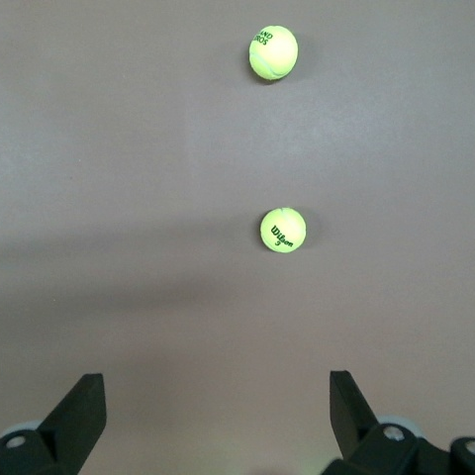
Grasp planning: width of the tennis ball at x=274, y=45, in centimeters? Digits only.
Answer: 6.5
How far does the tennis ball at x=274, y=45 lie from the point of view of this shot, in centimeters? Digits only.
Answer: 50.6
